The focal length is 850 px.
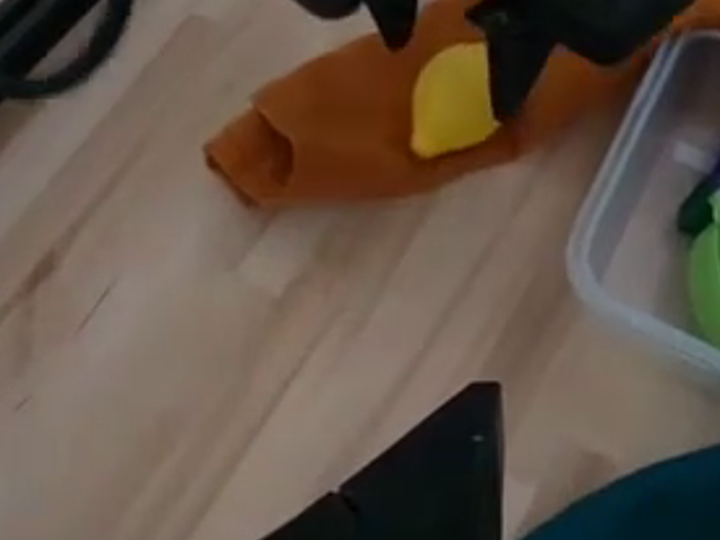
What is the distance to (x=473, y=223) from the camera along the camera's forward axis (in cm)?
39.9

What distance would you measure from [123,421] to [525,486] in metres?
0.166

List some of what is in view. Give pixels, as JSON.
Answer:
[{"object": "tupperware", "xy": [627, 199]}]

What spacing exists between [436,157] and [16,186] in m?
0.183

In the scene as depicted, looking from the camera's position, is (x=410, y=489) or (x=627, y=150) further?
(x=627, y=150)

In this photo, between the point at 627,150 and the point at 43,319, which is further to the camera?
the point at 43,319

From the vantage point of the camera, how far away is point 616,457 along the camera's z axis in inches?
13.96

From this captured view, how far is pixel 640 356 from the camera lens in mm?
371

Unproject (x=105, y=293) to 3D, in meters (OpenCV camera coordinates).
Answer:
(-0.104, 0.010, 0.392)

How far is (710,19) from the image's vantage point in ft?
1.134

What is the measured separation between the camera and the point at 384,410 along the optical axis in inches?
14.47

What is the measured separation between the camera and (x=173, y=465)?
1.193ft

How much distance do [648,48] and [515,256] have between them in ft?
0.368

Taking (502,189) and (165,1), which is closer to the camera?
(502,189)

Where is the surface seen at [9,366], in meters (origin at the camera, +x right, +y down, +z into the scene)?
(-0.138, 0.039, 0.381)

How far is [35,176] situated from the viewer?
0.414m

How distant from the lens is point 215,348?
0.381 metres

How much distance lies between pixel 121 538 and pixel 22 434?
5.9 centimetres
